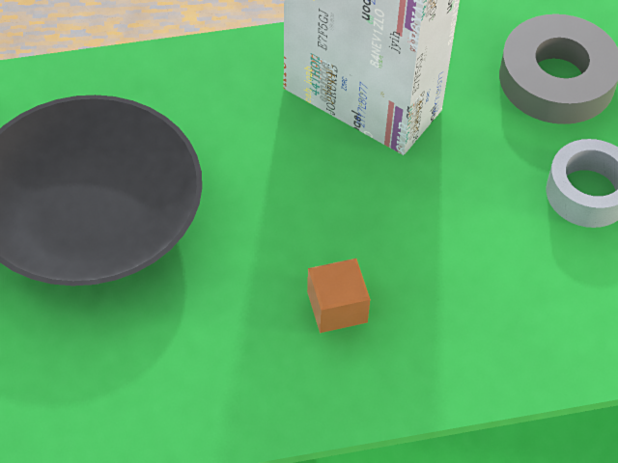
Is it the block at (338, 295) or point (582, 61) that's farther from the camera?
Point (582, 61)
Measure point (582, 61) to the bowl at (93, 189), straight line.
11.8in
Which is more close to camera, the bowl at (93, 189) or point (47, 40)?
The bowl at (93, 189)
